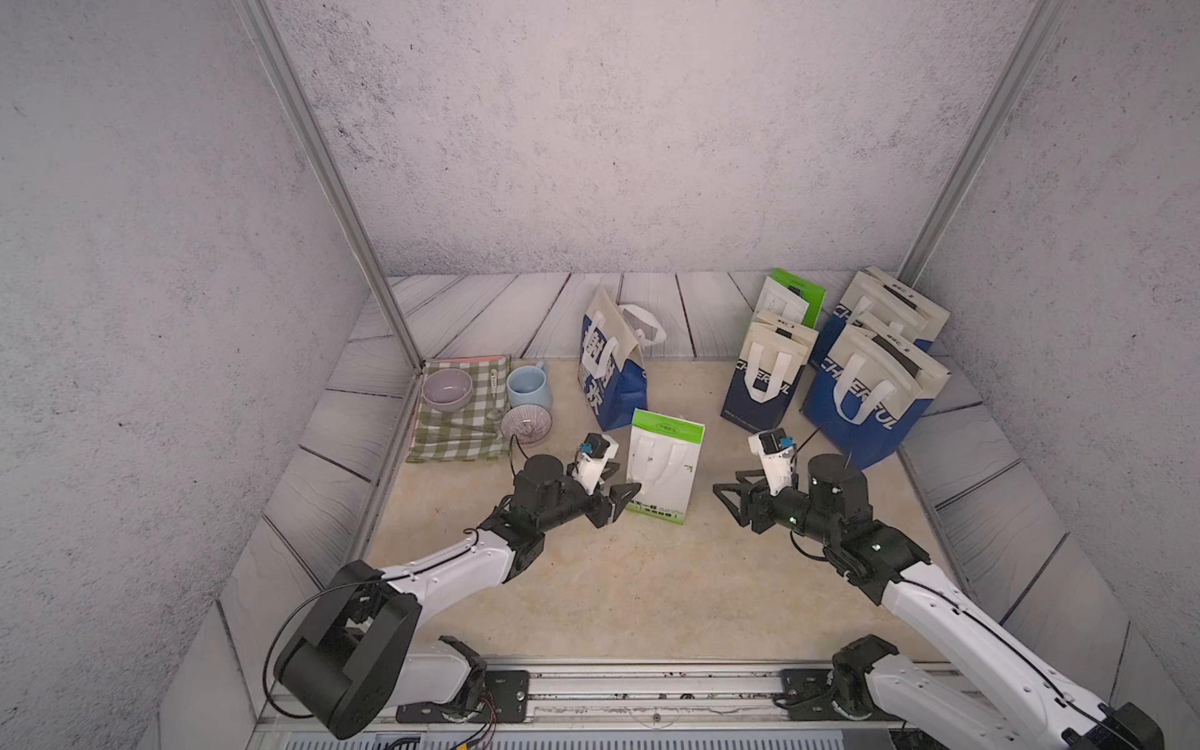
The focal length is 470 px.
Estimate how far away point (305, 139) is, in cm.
82.6
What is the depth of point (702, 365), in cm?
123.9
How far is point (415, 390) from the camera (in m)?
1.219
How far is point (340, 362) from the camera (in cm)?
93.4
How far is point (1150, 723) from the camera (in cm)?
39.4
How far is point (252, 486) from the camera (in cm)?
70.5
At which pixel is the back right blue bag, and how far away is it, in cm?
(863, 399), 94.6 cm
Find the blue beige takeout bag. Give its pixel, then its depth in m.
(873, 292), 1.011 m
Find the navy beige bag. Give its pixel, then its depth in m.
(777, 345), 0.911 m
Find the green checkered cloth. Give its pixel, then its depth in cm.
(473, 432), 108.7 cm
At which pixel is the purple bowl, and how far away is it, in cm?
(444, 390), 113.4 cm
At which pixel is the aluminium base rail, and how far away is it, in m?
(725, 695), 0.758 m
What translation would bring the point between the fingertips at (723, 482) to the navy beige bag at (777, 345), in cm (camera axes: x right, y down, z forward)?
13.5, -24.0, 13.4
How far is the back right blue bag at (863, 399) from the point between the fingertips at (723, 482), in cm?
38.6
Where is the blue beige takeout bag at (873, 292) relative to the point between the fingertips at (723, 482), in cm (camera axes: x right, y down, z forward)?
37.5, -36.5, 23.4
